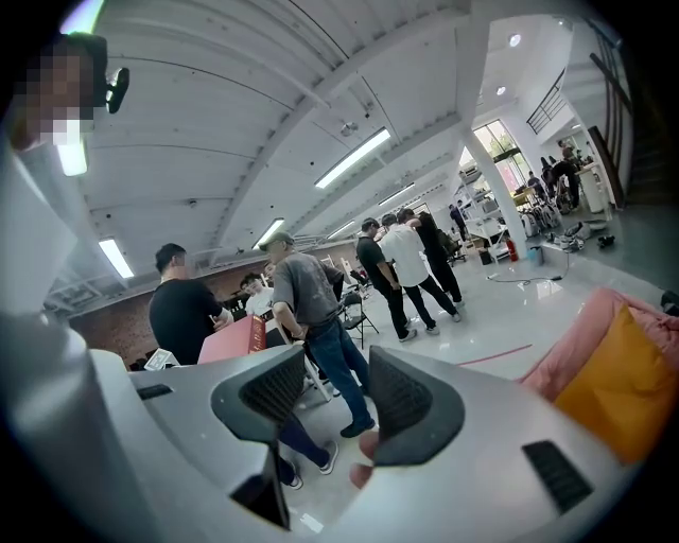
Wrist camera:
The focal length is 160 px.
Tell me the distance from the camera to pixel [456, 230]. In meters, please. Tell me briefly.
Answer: 4.46 m or so.
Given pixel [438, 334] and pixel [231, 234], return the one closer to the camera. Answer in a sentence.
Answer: Pixel [438, 334] is the nearer one.
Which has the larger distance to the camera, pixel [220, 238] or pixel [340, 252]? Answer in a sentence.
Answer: Pixel [340, 252] is further away.
